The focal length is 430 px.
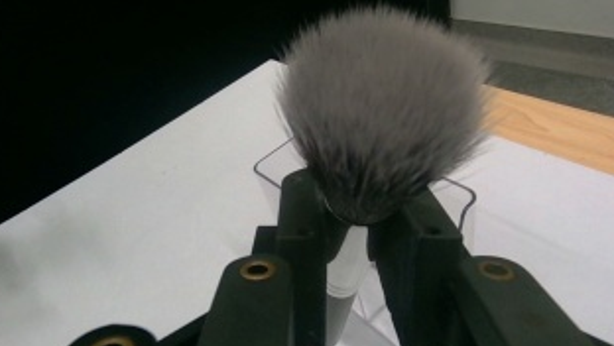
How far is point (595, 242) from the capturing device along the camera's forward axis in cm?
29.3

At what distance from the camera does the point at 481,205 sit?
0.341 m

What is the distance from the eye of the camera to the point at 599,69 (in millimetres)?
1552

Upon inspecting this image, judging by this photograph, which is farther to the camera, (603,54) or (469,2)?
(469,2)

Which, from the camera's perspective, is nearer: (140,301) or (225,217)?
(140,301)

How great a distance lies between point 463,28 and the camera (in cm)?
188.7

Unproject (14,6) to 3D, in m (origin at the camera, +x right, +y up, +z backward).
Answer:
(-0.505, 0.288, -0.743)

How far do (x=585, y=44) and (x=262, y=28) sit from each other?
126.7 cm

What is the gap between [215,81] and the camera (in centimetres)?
105.5

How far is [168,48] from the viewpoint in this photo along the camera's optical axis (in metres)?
0.948

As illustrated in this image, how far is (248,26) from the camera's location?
1.072 metres

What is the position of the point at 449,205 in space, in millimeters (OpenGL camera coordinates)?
(78, -18, -233)

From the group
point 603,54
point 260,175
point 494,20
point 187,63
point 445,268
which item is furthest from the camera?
point 494,20

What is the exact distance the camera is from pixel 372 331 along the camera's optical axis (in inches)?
11.14

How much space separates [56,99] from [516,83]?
1496 mm

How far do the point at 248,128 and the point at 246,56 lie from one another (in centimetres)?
64.1

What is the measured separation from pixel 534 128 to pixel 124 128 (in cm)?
81.1

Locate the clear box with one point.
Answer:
(465,207)
